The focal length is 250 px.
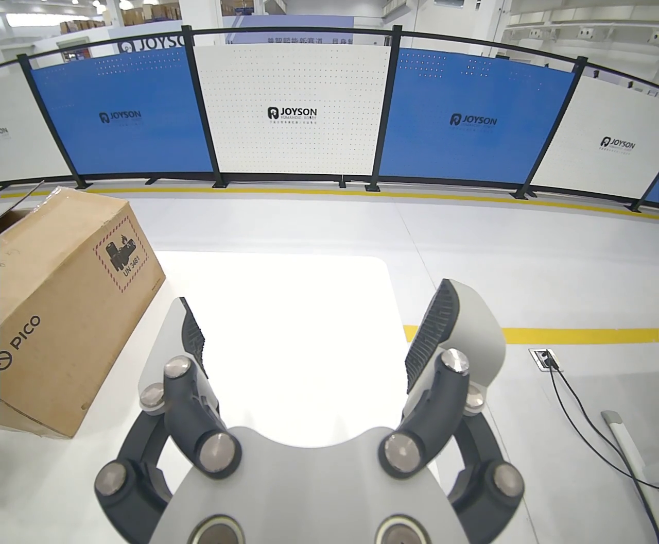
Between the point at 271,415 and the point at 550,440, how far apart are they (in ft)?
3.706

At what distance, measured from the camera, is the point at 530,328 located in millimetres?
1227

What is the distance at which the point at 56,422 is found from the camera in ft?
0.891

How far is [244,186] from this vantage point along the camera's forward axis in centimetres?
236.7

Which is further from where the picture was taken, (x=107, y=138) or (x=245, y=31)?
(x=107, y=138)

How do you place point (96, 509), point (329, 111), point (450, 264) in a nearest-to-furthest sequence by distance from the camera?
point (96, 509) → point (450, 264) → point (329, 111)

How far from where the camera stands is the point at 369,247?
1.710 meters

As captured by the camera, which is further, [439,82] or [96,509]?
[439,82]

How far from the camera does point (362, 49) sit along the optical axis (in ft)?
5.647

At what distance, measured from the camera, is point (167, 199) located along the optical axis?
85.31 inches

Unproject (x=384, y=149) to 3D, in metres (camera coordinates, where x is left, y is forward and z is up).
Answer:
(-0.574, 2.221, 1.174)

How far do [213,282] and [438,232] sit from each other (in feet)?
5.901

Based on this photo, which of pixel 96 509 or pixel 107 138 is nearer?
pixel 96 509

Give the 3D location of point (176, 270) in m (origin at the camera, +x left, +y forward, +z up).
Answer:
(0.291, 0.496, 0.015)

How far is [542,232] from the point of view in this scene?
1906 millimetres

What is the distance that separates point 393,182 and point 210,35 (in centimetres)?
191.4

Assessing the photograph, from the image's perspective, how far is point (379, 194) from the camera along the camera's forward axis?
2313mm

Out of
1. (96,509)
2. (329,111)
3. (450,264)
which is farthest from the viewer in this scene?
(329,111)

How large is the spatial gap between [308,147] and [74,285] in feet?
7.490

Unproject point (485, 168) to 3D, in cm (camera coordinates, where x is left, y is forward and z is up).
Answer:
(-155.8, 227.2, 105.0)

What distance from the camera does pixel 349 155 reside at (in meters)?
2.268

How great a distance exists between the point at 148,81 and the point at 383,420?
276.9 cm

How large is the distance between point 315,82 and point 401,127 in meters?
0.804
